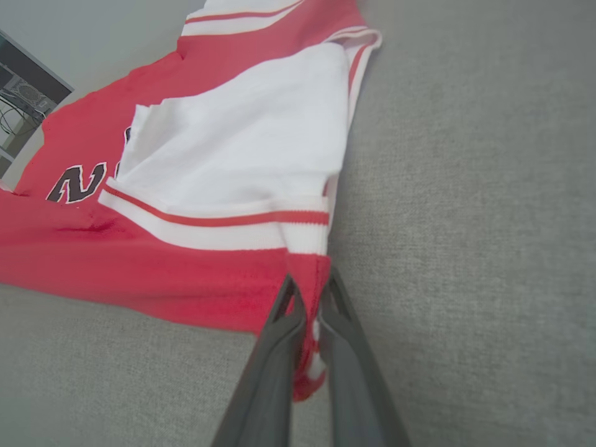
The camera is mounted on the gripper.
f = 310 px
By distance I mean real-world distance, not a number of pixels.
The estimated distance from the spot at column 532, row 313 to the spot at column 557, row 203 is 3.3 centimeters.
In this image, the depth of the spot at column 511, row 366 is roughly 7.4 centimeters.
Along the camera's viewing axis, the spot at column 238, row 175 is 15.6 centimeters out.
The Euclidean distance from the spot at column 238, row 175 to the spot at column 469, row 405 measures 13.0 centimeters.
The camera sees the spot at column 412, row 354 at a depth of 8.6 centimeters.
In this image, the depth of the spot at column 469, row 405 is roughly 7.5 centimeters.
